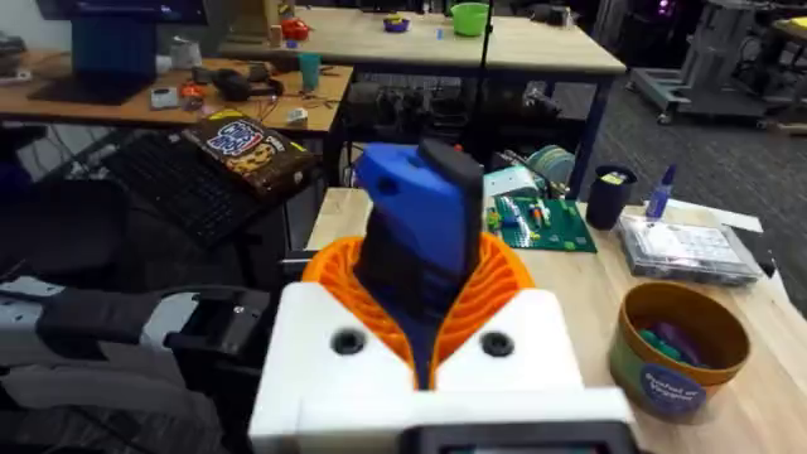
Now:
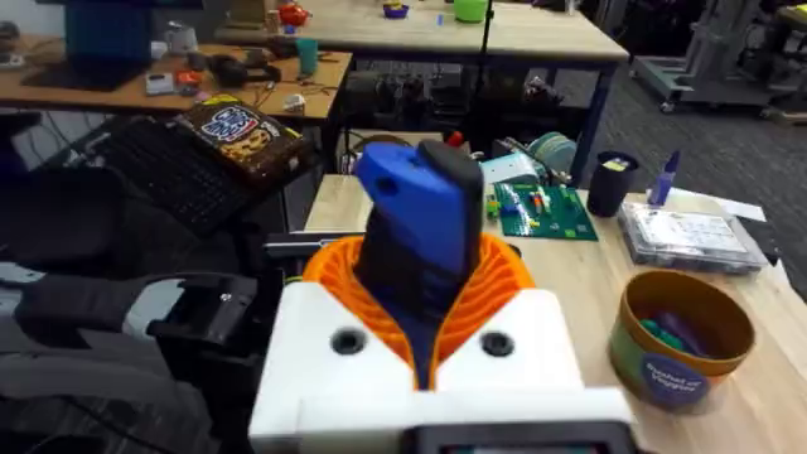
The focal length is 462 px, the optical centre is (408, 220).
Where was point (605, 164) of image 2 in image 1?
[603, 177]
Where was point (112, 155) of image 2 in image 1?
[118, 168]
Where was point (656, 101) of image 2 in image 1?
[653, 112]
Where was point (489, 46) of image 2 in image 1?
[488, 59]
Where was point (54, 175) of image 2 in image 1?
[60, 188]
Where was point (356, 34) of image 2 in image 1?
[357, 48]
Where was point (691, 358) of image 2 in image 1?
[689, 368]
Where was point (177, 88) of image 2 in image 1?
[181, 102]
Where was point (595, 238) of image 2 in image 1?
[594, 251]
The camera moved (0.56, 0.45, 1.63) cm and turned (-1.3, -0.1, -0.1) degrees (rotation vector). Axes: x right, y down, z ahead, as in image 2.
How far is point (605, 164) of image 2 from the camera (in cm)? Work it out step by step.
Match in image 1: (603, 177)
Lens distortion: small
With the camera's turn undone = (603, 177) rotated by (1.3, 0.1, 0.1) degrees = (604, 167)
Disparity in y = 167 - 164 = 3 px, too small to triangulate
Depth by eye: about 82.5 cm
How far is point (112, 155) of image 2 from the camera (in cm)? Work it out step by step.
Match in image 1: (118, 168)
Lens distortion: small
With the camera's turn undone = (118, 168) rotated by (1.3, 0.1, 0.1) degrees = (118, 157)
Disparity in x = 118 - 112 = 6 px, too small to triangulate
Depth by eye: about 96.3 cm
